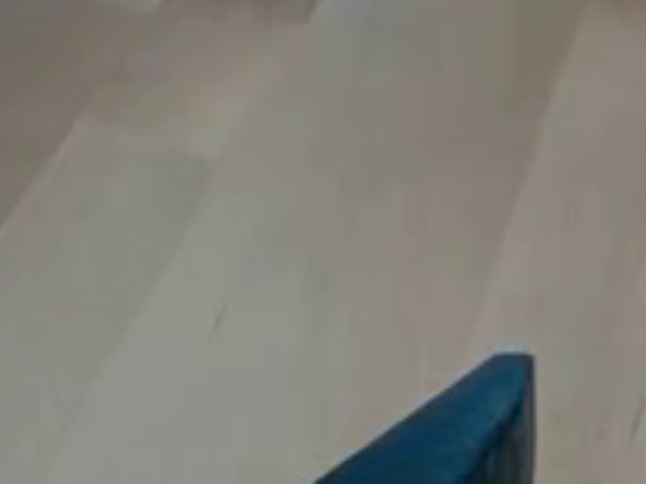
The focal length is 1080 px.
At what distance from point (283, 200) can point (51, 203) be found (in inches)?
2.68

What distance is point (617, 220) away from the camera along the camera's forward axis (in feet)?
1.225

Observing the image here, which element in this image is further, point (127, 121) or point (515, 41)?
point (515, 41)

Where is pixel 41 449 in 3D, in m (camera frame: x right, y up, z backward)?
(-0.071, -0.055, -0.316)

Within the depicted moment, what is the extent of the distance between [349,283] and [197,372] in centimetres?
5.4

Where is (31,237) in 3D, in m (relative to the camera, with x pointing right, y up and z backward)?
(-0.083, 0.002, -0.351)

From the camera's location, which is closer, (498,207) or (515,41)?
(498,207)

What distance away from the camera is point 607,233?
1.214 ft

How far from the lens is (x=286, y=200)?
366 mm

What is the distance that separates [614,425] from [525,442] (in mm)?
250

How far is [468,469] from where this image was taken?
7.8 cm

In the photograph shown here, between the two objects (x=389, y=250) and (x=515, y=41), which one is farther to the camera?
(x=515, y=41)

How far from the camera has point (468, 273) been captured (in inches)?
14.02

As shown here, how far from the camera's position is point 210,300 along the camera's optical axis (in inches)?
13.54

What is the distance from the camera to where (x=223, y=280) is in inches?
13.68

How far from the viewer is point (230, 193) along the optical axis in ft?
1.199

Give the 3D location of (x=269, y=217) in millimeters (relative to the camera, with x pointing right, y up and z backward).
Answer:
(-15, 8, -362)

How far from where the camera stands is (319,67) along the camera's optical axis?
0.398 meters

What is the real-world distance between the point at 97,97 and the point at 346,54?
0.085 m

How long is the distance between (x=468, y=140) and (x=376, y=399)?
4.22 inches

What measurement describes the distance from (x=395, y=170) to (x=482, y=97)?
0.049m
